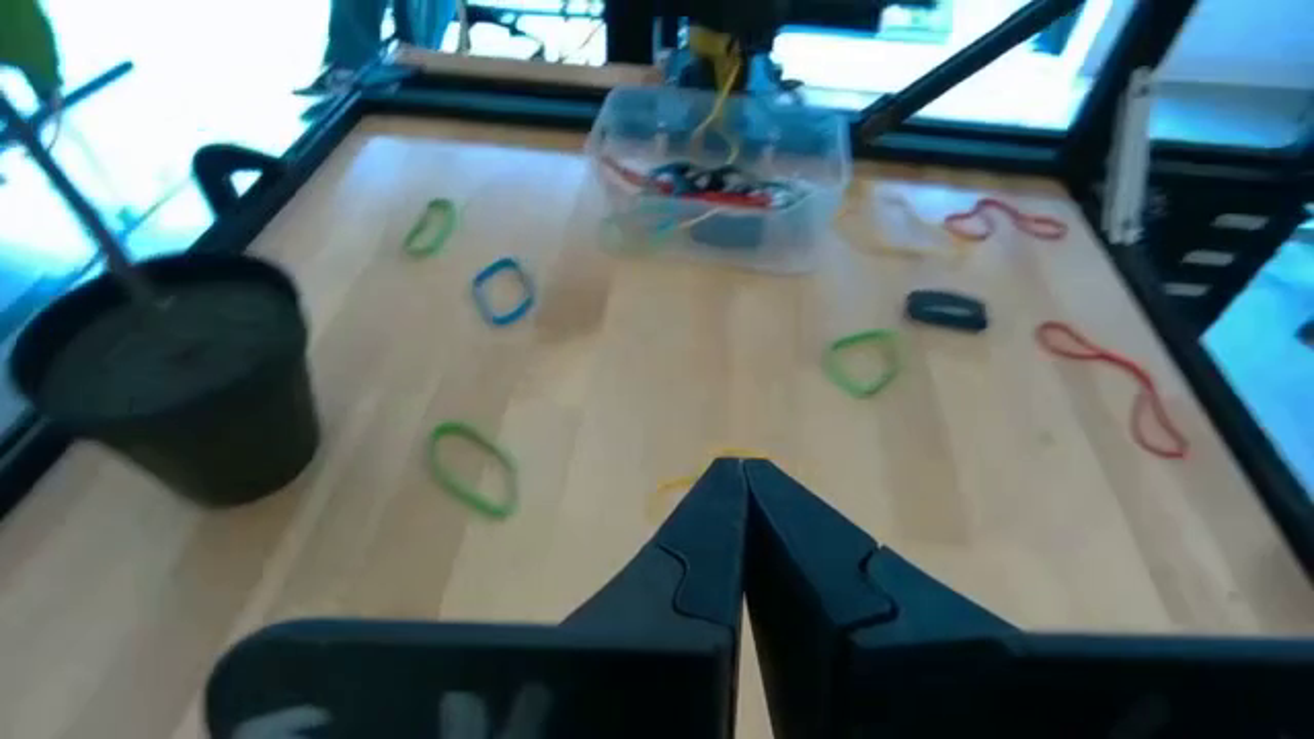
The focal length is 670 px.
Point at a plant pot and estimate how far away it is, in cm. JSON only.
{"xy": [175, 380], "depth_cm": 31.3}
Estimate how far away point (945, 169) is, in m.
0.667
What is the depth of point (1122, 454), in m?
0.420
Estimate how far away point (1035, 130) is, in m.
0.686
